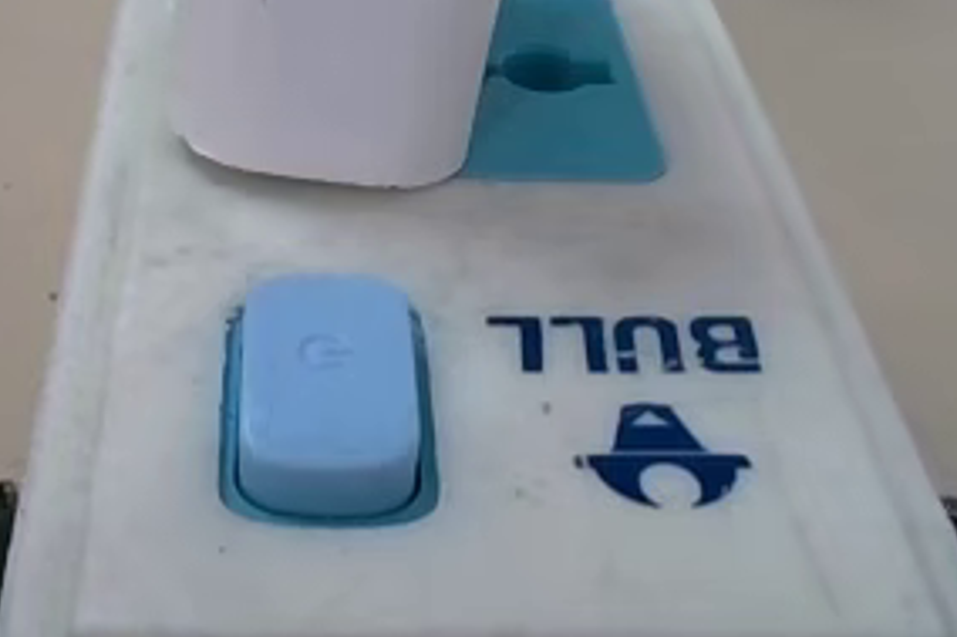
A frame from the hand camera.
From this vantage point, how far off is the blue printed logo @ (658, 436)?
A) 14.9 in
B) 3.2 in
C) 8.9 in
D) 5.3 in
B

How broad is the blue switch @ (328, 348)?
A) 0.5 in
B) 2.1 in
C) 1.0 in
A

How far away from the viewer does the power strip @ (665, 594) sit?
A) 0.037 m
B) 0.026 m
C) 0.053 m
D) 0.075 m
D

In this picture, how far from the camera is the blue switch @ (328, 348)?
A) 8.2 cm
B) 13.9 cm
A

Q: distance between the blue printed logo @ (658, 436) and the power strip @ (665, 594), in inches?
0.5 in.

